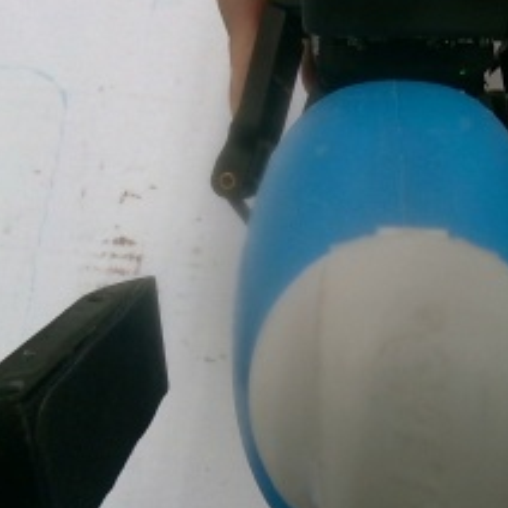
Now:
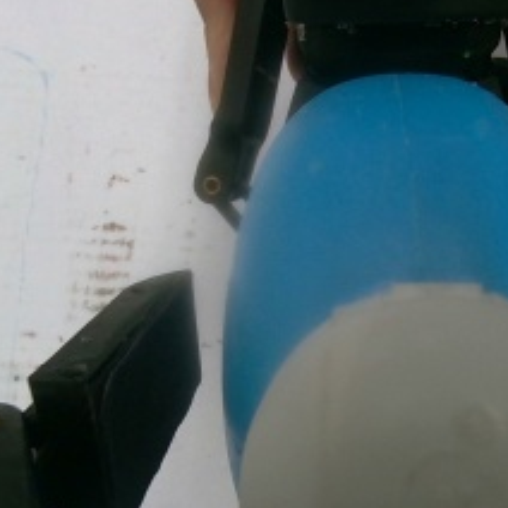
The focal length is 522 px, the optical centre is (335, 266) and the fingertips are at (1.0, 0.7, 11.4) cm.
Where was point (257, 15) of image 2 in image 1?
[277, 30]
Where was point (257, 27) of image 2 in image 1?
[277, 41]
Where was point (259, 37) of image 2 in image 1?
[278, 50]
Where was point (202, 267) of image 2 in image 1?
[207, 283]
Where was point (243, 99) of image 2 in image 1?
[260, 104]
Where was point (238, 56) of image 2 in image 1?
[258, 65]
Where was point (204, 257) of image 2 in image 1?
[211, 274]
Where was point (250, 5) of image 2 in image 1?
[271, 22]
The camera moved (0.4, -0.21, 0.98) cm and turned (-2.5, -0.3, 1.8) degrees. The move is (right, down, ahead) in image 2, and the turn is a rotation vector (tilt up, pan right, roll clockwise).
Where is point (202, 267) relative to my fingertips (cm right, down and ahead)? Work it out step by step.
In image 1: (207, 283)
Lens distortion: small
With the camera's turn undone = (207, 283) rotated by (2.5, 0.3, -1.8) degrees = (210, 264)
Shift in x = 210 − 202 = 8 px, too small to triangulate
Depth ≈ 35.8 cm
Right of the camera = (x − centre x) × depth ÷ focal length = (202 − 335) × 35.8 ÷ 522 = -9.1 cm
Down from the camera = (y − centre y) × depth ÷ focal length = (267 − 266) × 35.8 ÷ 522 = 0.1 cm
Offset = (right, down, depth) − fingertips = (-9.1, 0.1, 35.8) − (1.0, 0.7, 11.4) = (-10.1, -0.6, 24.4) cm
Between the fingers? no
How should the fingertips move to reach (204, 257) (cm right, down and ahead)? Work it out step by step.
In image 1: (211, 274)
Lens distortion: small, but the parallax is too slight for a reliable depth
Depth ≈ 35.8 cm
Right of the camera = (x − centre x) × depth ÷ focal length = (204 − 335) × 35.8 ÷ 522 = -9.0 cm
Down from the camera = (y − centre y) × depth ÷ focal length = (257 − 266) × 35.8 ÷ 522 = -0.6 cm
Offset = (right, down, depth) − fingertips = (-9.0, -0.6, 35.8) − (1.0, 0.7, 11.4) = (-10.0, -1.3, 24.4) cm
Between the fingers? no
